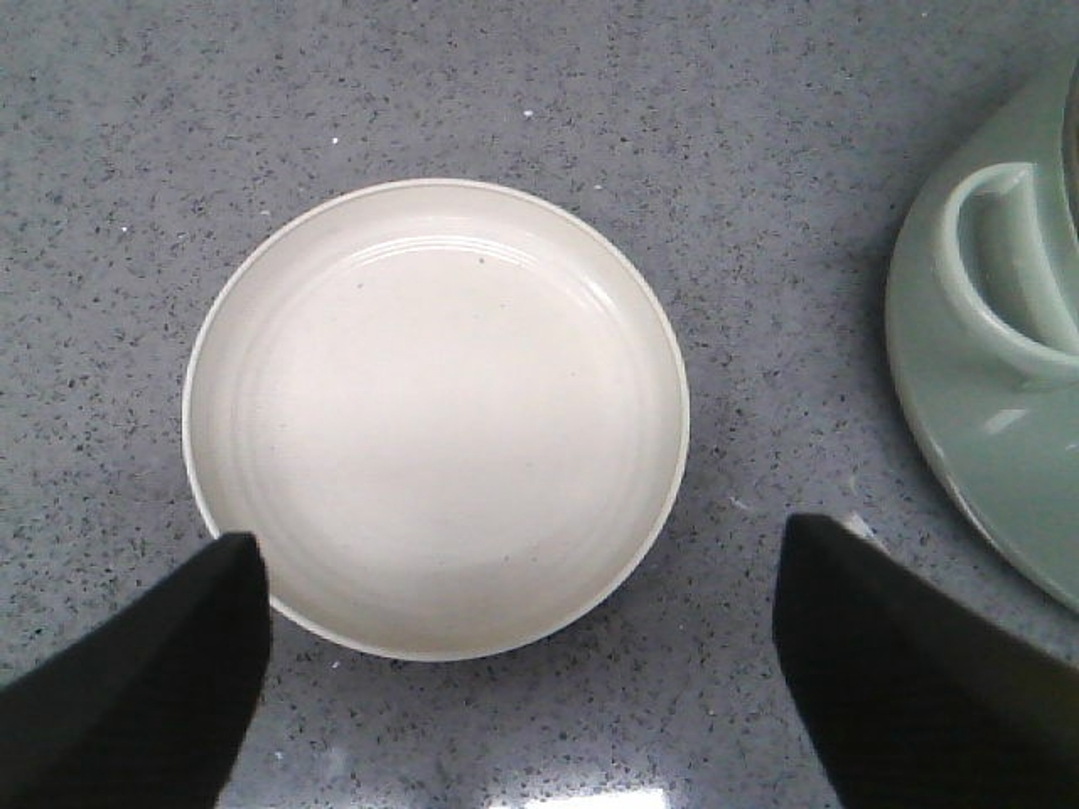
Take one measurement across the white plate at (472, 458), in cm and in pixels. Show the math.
True span ≈ 19.8 cm
Edges: (280, 230), (595, 605)
Span in pixels = √((595 - 280)² + (605 - 230)²) = 490 px
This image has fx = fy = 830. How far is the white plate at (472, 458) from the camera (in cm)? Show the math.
Depth = focal length × true span / span in pixels = 830 × 19.8 / 490 = 33.5 cm
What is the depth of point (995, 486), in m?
0.306
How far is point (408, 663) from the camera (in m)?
0.320
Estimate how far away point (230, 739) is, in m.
0.106
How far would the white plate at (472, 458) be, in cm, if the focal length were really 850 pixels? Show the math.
Depth = focal length × true span / span in pixels = 850 × 19.8 / 490 = 34.3 cm
